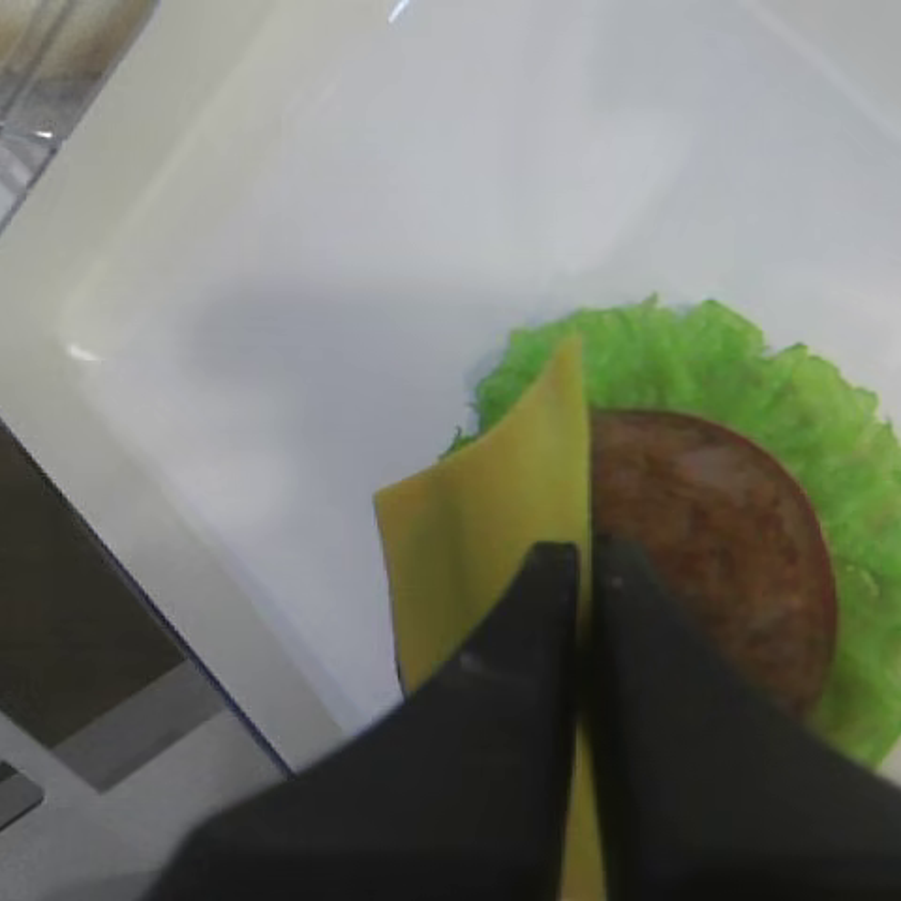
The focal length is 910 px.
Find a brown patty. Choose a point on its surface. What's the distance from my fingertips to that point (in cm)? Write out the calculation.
Where the fingertips would meet: pixel (585, 675), depth ≈ 11.9 cm
Brown patty: pixel (725, 526), depth ≈ 17.8 cm
Ahead = object depth − fingertip depth = 17.8 − 11.9 = 5.9 cm
Right of the fingertips ≈ 2.7 cm
Down from the fingertips ≈ -1.3 cm
Straight-line distance = √(ahead² + right² + down²) = √(5.9² + 2.7² + (-1.3)²) = 6.6 cm
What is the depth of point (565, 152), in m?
0.23
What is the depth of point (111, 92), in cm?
25.0
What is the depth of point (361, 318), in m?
0.25
